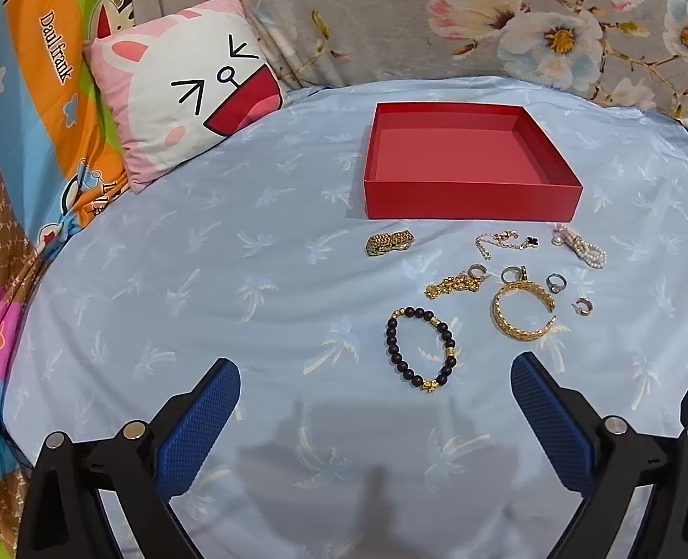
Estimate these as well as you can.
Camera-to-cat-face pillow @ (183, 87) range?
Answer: 468 mm
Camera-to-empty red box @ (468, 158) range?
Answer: 426 mm
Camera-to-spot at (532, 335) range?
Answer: 235 mm
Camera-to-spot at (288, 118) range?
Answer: 569 mm
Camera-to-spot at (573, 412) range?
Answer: 67 mm
